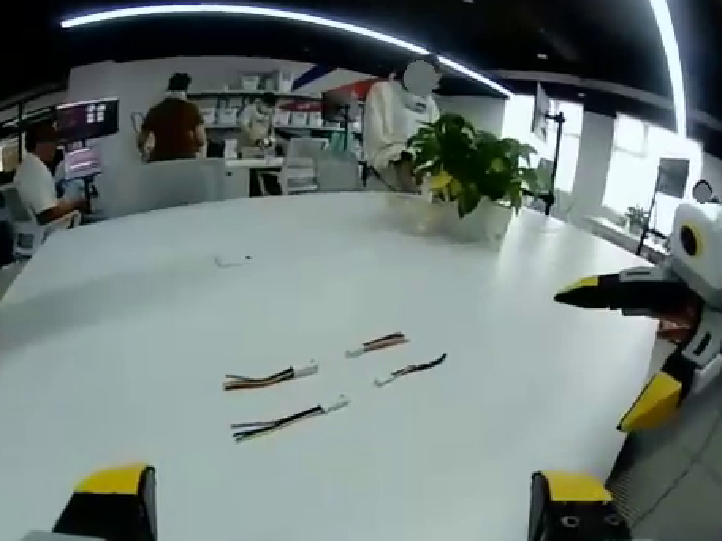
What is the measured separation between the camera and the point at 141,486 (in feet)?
0.217

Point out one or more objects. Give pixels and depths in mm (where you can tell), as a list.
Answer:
- green potted plant (477, 171): 775 mm
- dark cable (410, 369)
- short reddish cable (377, 344)

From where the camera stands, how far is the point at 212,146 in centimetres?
457.9

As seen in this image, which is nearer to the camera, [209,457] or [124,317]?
[209,457]

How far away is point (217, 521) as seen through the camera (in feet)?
0.506

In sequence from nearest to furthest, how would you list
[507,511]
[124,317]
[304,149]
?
[507,511] → [124,317] → [304,149]

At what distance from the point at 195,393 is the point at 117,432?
0.278ft

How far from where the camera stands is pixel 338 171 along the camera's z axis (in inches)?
117.58

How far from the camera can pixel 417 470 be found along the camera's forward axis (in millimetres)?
215

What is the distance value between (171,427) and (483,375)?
12.27 inches

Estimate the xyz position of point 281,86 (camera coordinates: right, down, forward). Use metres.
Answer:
(-1.344, -3.275, 5.108)

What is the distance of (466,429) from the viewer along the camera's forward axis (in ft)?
0.844

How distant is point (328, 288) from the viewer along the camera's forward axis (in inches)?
19.46

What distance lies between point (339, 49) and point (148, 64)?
3207 millimetres

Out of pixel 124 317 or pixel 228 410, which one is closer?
pixel 228 410

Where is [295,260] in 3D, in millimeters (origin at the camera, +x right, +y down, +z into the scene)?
(-118, -20, 595)

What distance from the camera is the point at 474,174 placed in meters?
0.780

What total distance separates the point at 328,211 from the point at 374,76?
5.786m
